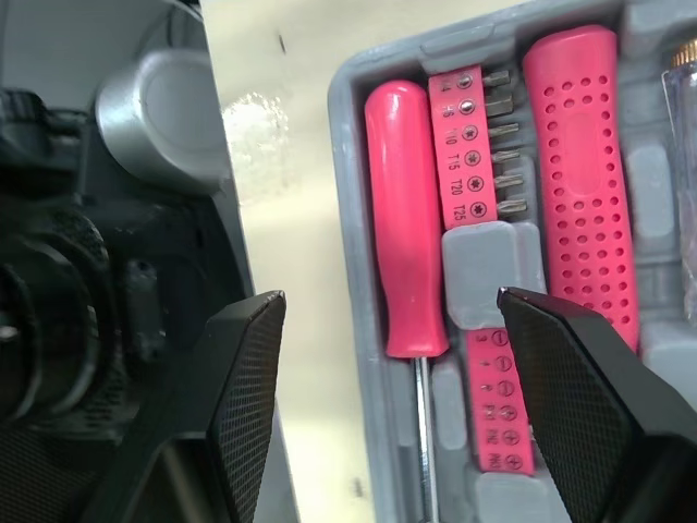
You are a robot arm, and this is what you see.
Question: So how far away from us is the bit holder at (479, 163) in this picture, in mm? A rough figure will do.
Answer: 127mm

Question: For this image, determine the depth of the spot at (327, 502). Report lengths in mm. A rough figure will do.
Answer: 177mm

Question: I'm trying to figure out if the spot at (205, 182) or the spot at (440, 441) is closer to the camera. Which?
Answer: the spot at (440, 441)

